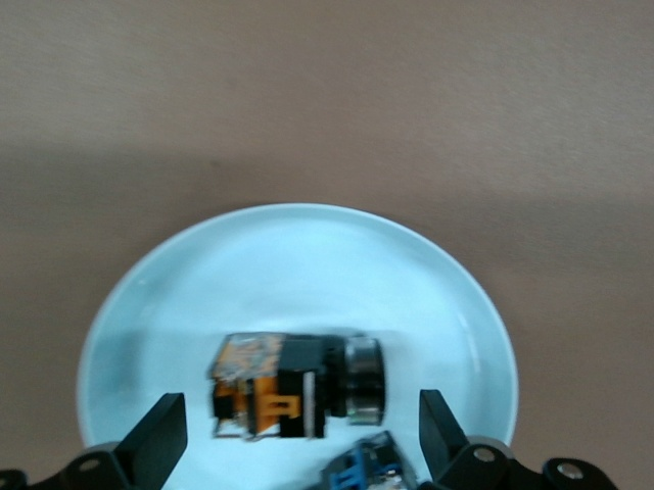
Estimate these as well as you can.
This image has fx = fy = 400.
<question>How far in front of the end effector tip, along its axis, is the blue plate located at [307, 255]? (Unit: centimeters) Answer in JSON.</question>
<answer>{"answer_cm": 1.0}</answer>
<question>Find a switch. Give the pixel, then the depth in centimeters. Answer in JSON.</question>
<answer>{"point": [290, 385], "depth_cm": 14.5}</answer>
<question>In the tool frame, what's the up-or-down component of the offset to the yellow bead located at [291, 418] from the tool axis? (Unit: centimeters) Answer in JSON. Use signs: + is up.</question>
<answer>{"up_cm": null}</answer>
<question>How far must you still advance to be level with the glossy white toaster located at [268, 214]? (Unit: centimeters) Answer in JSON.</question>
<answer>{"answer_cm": null}</answer>
